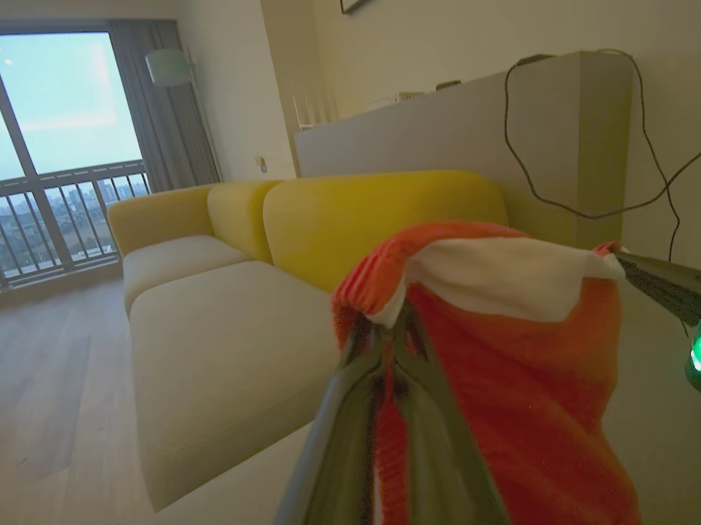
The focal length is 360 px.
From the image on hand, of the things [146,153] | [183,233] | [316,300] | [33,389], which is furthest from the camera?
[146,153]

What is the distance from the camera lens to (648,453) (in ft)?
1.26

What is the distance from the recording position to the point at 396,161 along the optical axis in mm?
1158

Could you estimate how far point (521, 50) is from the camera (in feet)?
3.15

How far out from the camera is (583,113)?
64.9 centimetres

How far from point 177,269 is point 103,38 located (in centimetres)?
234.7

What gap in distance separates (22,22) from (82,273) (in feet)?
5.88

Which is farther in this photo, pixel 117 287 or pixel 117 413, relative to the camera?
pixel 117 287

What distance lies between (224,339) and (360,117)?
0.88m

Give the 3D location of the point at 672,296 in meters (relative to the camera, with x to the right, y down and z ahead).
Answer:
(0.256, 0.028, 0.259)

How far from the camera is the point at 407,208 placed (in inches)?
30.63

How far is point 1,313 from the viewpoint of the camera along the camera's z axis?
249.2 centimetres

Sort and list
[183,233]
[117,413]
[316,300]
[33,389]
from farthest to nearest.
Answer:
1. [183,233]
2. [33,389]
3. [117,413]
4. [316,300]

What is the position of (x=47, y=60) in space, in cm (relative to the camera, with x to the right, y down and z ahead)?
(-217.1, -144.4, 259.7)

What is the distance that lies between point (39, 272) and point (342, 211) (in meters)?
2.91

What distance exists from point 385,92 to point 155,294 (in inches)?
47.14

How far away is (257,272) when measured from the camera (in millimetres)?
1379

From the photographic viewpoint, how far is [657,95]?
69.6 centimetres

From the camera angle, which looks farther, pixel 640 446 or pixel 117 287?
pixel 117 287

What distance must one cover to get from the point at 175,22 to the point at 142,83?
1.883 ft

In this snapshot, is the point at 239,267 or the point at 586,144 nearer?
the point at 586,144

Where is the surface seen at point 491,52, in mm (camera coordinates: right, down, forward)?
(431, -653, 1042)

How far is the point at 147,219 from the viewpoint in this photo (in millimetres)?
2291
